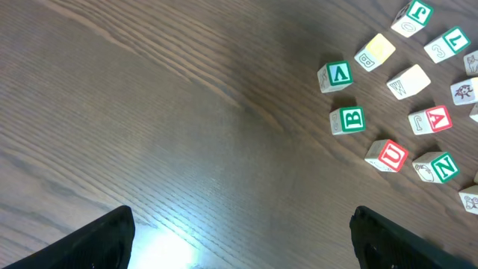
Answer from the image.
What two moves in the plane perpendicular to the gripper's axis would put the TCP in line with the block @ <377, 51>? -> Right 17.4 cm and up 3.3 cm.
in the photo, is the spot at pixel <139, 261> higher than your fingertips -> No.
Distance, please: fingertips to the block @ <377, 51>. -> Roughly 30.7 cm.
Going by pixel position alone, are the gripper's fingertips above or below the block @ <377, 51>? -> Below.
